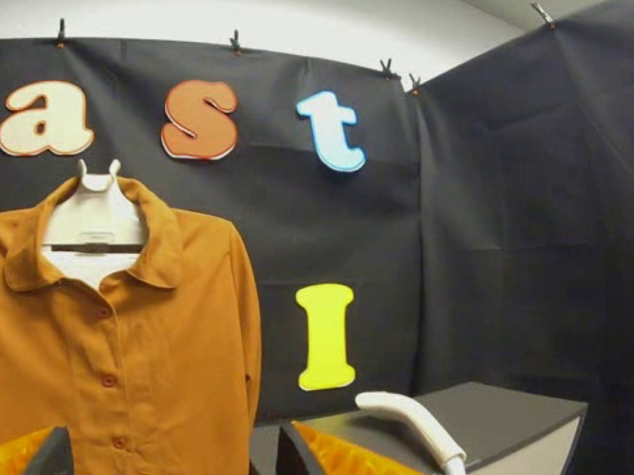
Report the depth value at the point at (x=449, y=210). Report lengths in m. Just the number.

1.356

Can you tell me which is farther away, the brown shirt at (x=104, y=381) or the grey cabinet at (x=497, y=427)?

grey cabinet

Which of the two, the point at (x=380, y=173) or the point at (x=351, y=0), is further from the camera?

point at (x=351, y=0)

